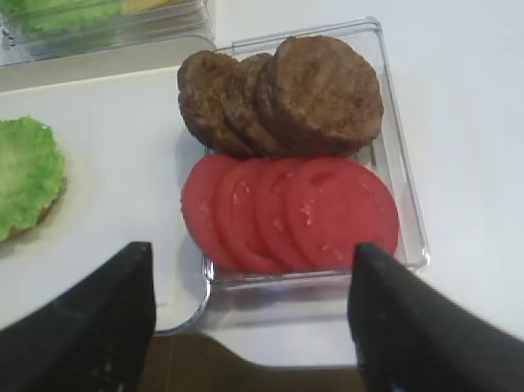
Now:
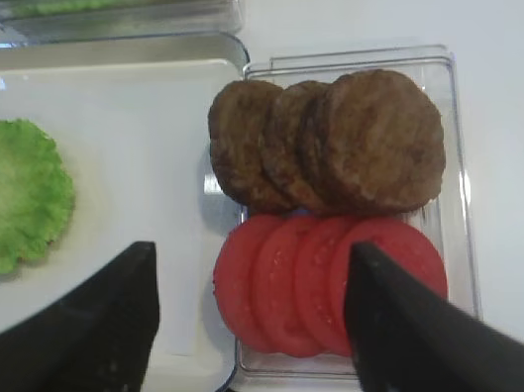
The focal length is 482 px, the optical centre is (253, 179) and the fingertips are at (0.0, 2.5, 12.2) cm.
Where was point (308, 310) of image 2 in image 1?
[268, 230]
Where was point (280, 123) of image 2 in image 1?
[239, 79]
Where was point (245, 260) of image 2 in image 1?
[210, 186]
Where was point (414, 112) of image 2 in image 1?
[352, 68]
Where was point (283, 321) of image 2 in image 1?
[246, 238]
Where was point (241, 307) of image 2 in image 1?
[206, 224]
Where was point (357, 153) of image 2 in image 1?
[302, 94]
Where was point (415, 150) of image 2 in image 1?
[355, 98]
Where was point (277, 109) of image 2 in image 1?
[237, 70]
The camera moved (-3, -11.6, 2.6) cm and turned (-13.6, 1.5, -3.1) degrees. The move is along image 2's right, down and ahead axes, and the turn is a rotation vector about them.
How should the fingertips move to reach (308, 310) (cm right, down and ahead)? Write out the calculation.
Match in image 1: (268, 230)
Lens distortion: small
Without the rotation = (268, 230) rotated by (13.6, -1.5, 3.1) degrees = (256, 115)
Parallax in y = 115 - 310 = -195 px
Pixels from centre = 115 - 179 = -64 px
Depth = (focal length × move down - pixels from centre × move ahead) / parallax = (482 × (-11.6) - (-64) × 2.6) / (-195) = (-5591.2 - (-166.4)) / (-195) = -5424.8 / (-195) = 27.8 cm
Right of the camera = (x - centre x) × depth / focal length = (308 - 253) × 27.8 / 482 = 3.2 cm
Down from the camera = (y - centre y) × depth / focal length = (310 - 179) × 27.8 / 482 = 7.6 cm
From the fingertips = (right, down, depth) - fingertips = (3.2, 7.6, 27.8) - (0.0, 2.5, 12.2) = (3.2, 5.1, 15.6) cm
Would closing now pinch that exact spot? no
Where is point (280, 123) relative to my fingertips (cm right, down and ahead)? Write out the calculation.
Match in image 1: (239, 79)
Lens distortion: small
Without the rotation = (239, 79) rotated by (13.6, -1.5, 3.1) degrees = (234, -50)
Parallax in y = -50 - 123 = -173 px
Pixels from centre = -50 - 179 = -229 px
Depth = (focal length × move down - pixels from centre × move ahead) / parallax = (482 × (-11.6) - (-229) × 2.6) / (-173) = (-5591.2 - (-595.4)) / (-173) = -4995.8 / (-173) = 28.9 cm
Right of the camera = (x - centre x) × depth / focal length = (280 - 253) × 28.9 / 482 = 1.6 cm
Down from the camera = (y - centre y) × depth / focal length = (123 - 179) × 28.9 / 482 = -3.4 cm
From the fingertips = (right, down, depth) - fingertips = (1.6, -3.4, 28.9) - (0.0, 2.5, 12.2) = (1.6, -5.9, 16.7) cm
Would closing now pinch that exact spot? no
